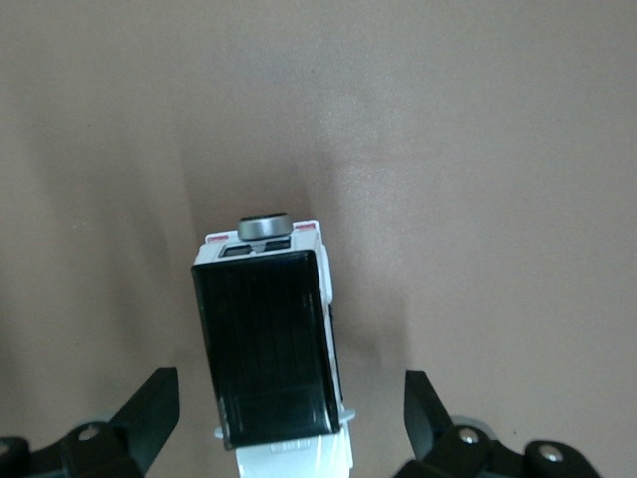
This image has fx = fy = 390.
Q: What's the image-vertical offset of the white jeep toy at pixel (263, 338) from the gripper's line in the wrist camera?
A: Up by 0.032 m.
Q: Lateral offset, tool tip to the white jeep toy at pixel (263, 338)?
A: Left by 0.008 m.
